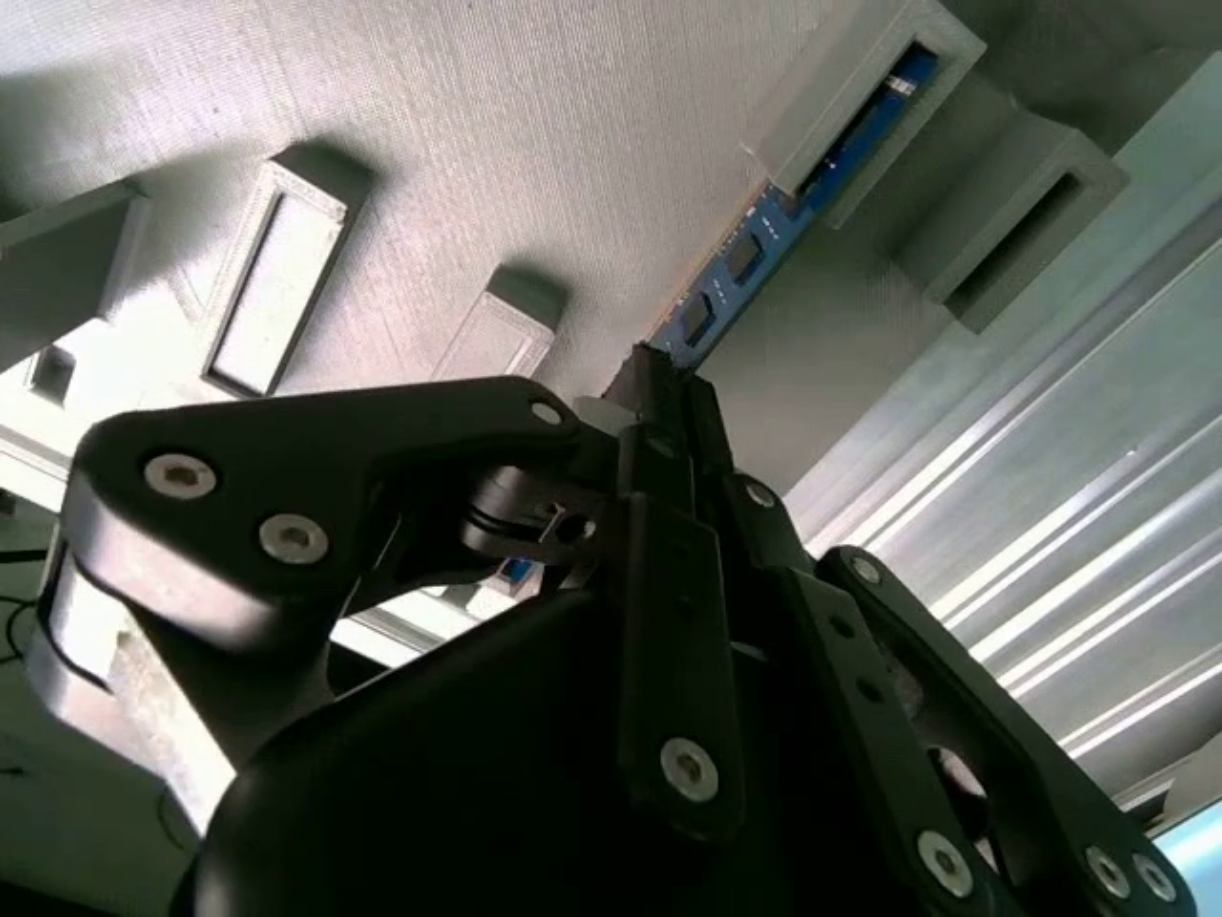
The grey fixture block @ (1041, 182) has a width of 0.9 inches.
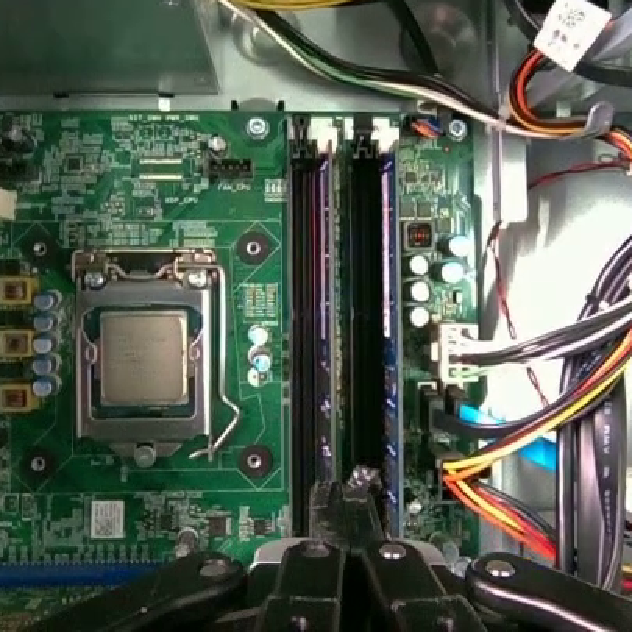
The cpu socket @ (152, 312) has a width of 2.0 inches.
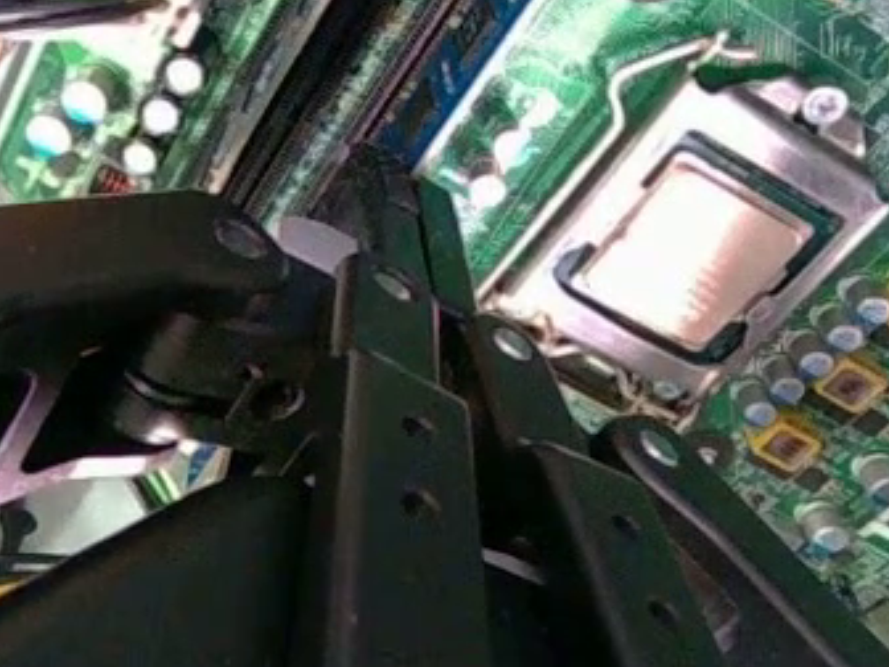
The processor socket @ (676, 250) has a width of 2.2 inches.
